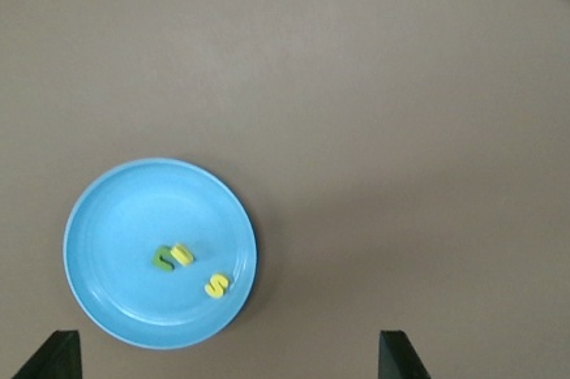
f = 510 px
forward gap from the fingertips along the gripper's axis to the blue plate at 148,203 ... 36 cm
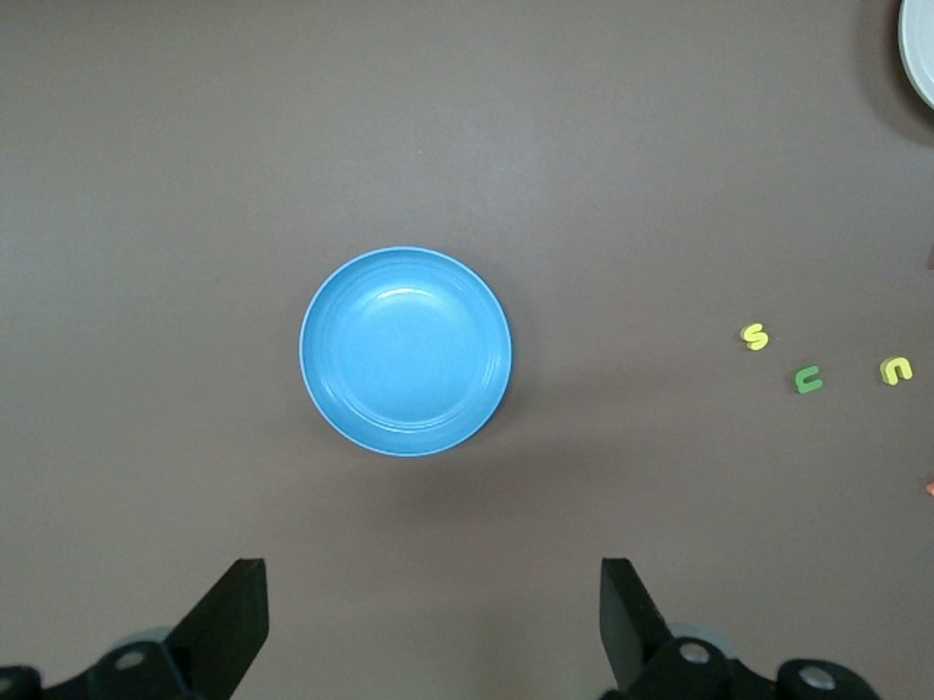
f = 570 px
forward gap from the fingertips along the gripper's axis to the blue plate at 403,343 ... 38 cm
